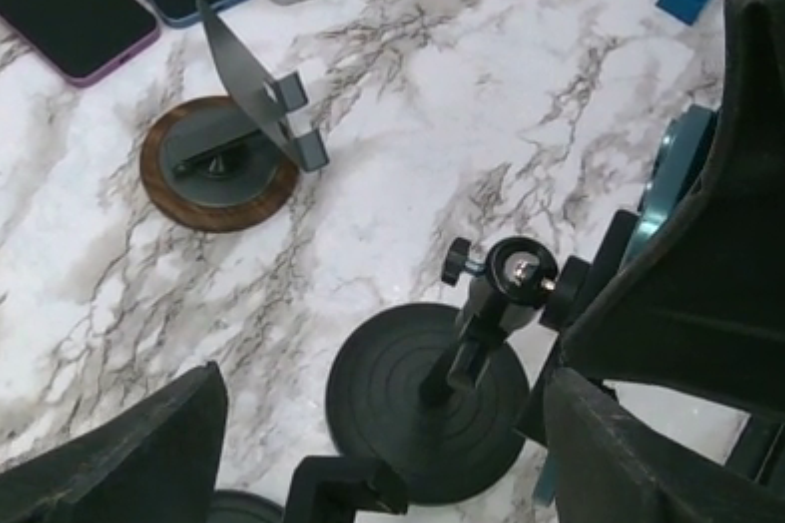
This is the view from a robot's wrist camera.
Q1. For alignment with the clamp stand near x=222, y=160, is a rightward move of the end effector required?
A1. no

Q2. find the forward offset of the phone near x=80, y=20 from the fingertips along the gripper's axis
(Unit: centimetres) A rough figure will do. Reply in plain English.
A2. The phone near x=80, y=20 lies ahead of the gripper tips, along the gripper axis, by 37 cm.

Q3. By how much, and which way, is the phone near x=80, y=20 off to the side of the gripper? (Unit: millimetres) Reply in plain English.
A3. For the fingers to line up with the phone near x=80, y=20, the hand should shift 207 mm to the left.

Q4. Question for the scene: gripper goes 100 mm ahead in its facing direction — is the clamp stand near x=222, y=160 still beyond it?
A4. yes

